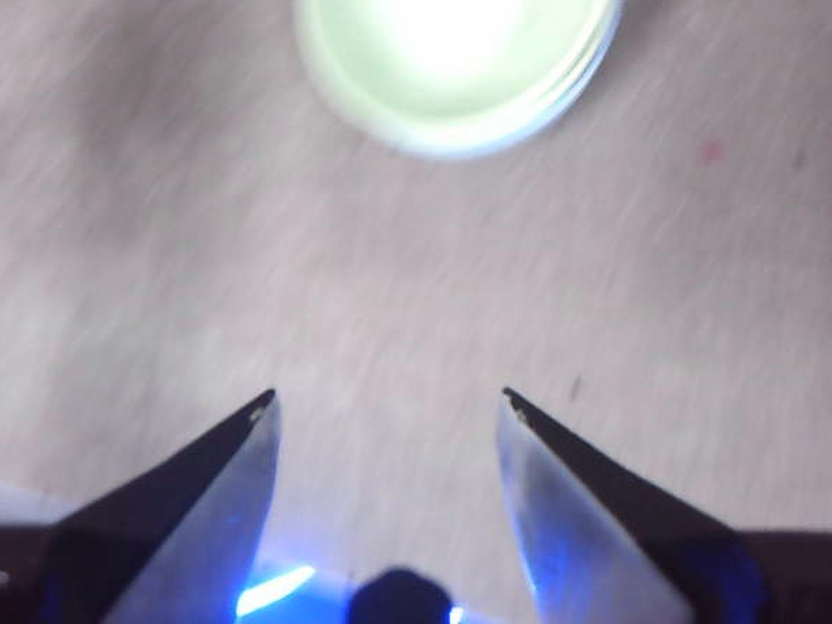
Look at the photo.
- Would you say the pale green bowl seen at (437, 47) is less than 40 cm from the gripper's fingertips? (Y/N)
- Y
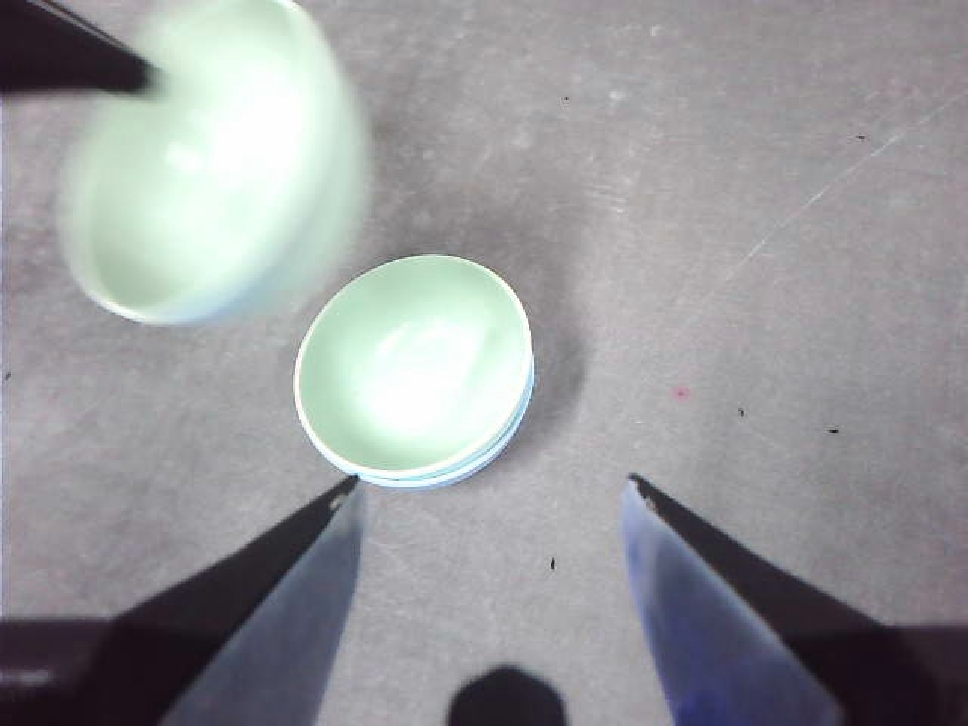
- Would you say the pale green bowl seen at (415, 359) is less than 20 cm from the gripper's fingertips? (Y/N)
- N
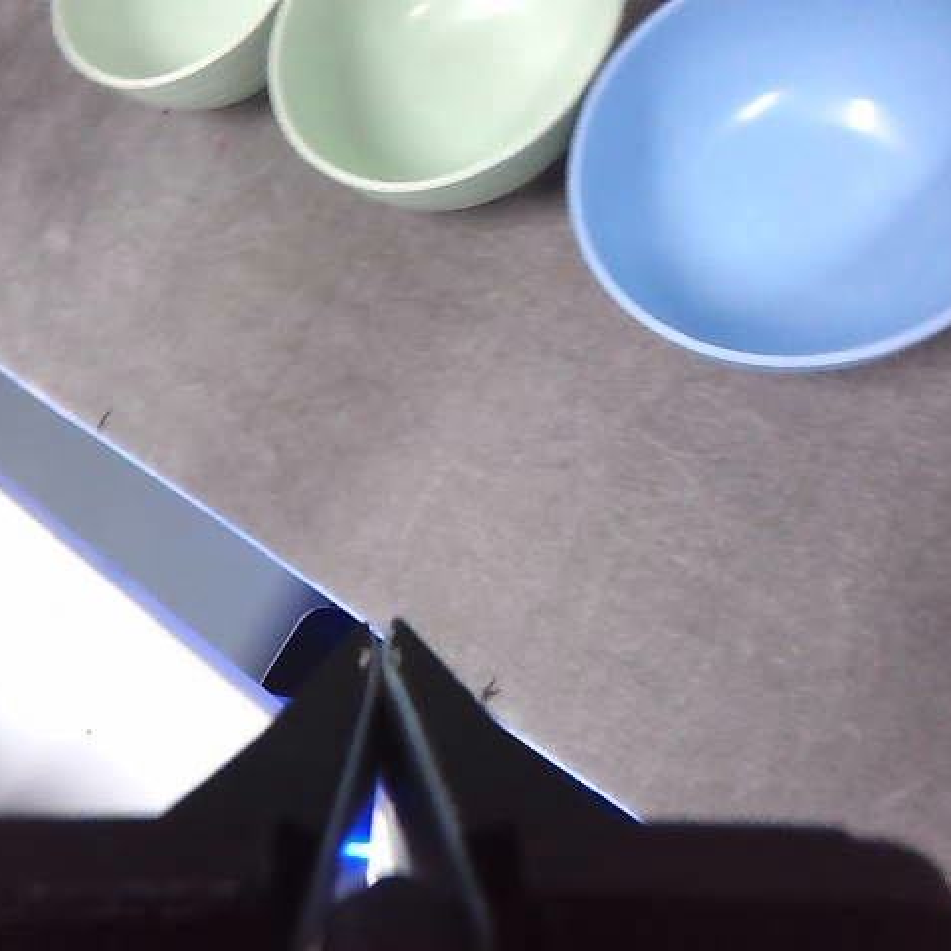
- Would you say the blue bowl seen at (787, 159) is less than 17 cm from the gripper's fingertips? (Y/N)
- N
